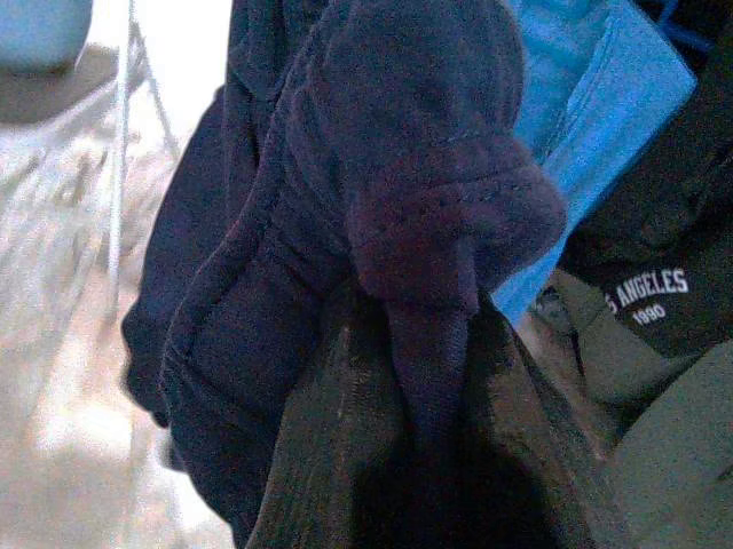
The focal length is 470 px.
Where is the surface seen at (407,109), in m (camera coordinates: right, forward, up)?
(0.006, 0.071, 0.025)

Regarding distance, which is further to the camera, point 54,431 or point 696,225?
point 54,431

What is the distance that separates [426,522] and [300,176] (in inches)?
2.45

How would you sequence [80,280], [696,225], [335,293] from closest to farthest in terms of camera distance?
[335,293] < [696,225] < [80,280]

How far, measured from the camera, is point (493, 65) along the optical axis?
2.91 inches

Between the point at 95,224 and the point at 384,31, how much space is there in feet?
3.839

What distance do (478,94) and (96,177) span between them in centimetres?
129.7

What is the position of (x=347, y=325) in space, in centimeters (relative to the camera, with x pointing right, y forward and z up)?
(-0.2, 6.5, -0.7)

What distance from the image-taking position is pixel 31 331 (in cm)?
88.0

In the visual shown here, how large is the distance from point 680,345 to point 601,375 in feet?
1.127

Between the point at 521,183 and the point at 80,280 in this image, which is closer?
the point at 521,183

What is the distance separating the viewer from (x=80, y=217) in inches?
41.94

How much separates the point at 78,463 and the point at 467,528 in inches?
34.77

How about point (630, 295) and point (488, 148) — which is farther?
point (630, 295)

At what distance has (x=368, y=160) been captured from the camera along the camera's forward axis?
0.073 m

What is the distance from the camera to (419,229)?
0.214ft

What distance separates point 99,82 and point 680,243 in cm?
89.7

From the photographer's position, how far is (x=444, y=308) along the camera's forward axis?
65mm

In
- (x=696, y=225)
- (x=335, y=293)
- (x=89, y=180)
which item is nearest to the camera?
(x=335, y=293)

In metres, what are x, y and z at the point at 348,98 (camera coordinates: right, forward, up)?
(-0.003, 0.075, 0.028)

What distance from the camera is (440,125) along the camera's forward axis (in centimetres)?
7.0

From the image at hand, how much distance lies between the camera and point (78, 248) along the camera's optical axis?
1.013m

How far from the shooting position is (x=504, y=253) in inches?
2.85
